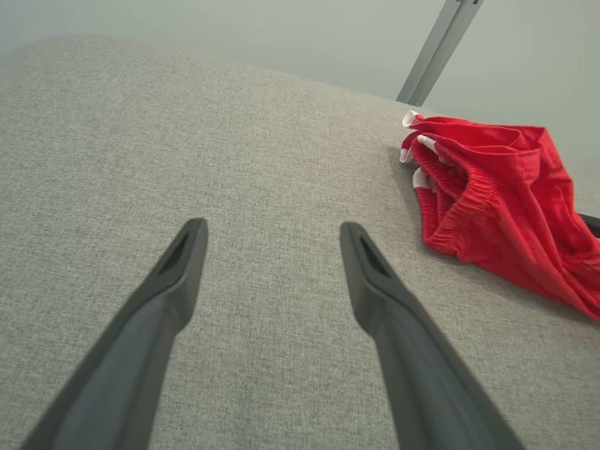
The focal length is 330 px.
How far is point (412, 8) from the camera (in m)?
0.66
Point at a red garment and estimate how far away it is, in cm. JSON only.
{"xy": [501, 222], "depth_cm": 22.8}
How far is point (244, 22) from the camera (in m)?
0.69
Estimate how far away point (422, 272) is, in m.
0.24
